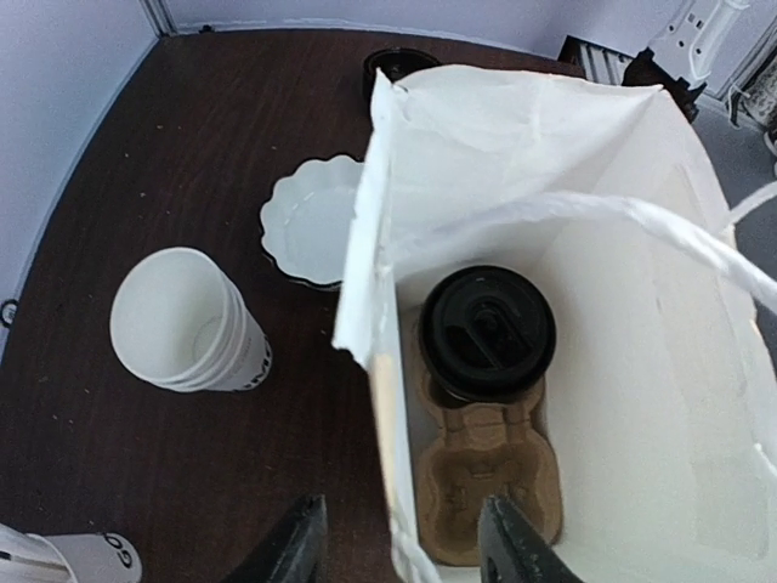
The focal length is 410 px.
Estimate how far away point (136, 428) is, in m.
0.333
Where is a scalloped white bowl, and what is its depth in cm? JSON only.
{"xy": [306, 218], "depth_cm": 39.3}
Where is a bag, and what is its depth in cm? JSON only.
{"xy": [449, 188], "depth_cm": 18.8}
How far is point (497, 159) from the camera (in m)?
0.168
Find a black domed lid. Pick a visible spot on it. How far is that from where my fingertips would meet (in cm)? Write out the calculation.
Where the fingertips would meet: at (403, 516), depth: about 9.3 cm
Black domed lid: at (487, 321), depth: about 24.6 cm
Forward = object depth - fingertip depth = 24.6 - 9.3 = 15.3 cm
Right of the fingertips: about 5.3 cm
Down from the fingertips: about -4.3 cm
Straight-line distance = sqrt(forward^2 + right^2 + down^2) = sqrt(15.3^2 + 5.3^2 + (-4.3)^2) = 16.8 cm
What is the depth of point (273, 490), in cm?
32.2
